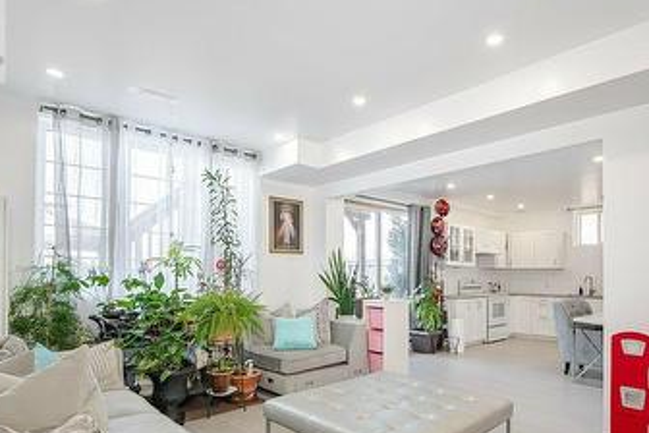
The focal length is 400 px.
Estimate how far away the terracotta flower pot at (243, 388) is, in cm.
381.2
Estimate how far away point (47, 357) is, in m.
2.150
